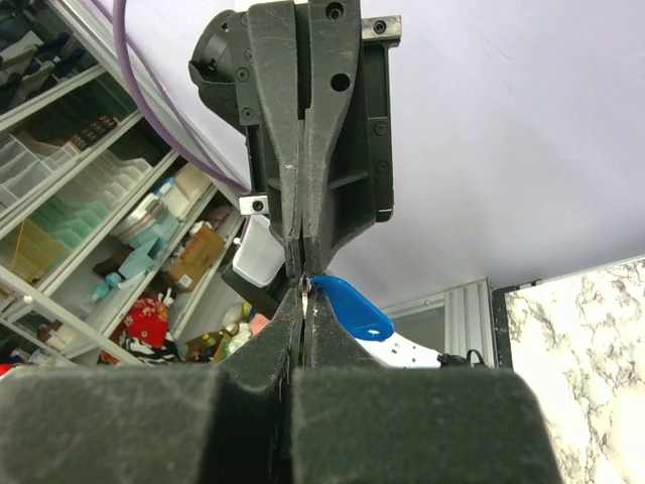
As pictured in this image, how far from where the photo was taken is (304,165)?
0.462 feet

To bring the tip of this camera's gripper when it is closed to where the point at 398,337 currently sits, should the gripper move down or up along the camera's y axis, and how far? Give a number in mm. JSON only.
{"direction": "down", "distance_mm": 110}

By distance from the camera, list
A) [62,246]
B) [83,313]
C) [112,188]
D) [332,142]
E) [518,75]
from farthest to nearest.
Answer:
[112,188] → [83,313] → [62,246] → [518,75] → [332,142]

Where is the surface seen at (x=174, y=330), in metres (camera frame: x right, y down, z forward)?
(-0.808, 0.461, 2.117)

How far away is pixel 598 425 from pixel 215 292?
2438 millimetres

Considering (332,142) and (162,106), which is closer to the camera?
(332,142)

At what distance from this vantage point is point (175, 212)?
2.42 metres

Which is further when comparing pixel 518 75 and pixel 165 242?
pixel 165 242

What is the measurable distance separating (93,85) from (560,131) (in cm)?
264.0

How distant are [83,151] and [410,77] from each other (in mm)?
2100

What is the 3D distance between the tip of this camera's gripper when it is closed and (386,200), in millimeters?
71

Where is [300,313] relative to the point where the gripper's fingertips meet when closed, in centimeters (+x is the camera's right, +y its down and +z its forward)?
(-0.1, 0.1, -3.2)

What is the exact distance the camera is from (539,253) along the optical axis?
2.417 ft

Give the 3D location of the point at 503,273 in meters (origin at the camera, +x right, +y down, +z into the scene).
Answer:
(0.358, 0.059, 0.792)

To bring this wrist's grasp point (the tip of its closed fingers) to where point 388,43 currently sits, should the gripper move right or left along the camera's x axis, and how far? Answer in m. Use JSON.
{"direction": "right", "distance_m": 0.036}

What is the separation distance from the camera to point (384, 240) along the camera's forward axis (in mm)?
794

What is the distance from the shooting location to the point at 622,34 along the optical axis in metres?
0.48

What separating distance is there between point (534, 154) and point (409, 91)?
21.9 cm

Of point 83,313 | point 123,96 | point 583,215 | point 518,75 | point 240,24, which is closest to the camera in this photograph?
point 240,24

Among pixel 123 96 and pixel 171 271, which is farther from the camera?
pixel 123 96

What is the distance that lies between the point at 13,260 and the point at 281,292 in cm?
172.9

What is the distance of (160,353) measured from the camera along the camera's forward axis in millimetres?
1960

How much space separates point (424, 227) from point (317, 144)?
635mm

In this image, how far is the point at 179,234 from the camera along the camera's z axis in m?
2.35

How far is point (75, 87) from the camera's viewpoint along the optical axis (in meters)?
2.19

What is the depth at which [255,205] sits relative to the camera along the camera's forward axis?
211 millimetres

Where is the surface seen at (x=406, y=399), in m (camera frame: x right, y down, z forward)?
(0.007, 0.013, 0.032)
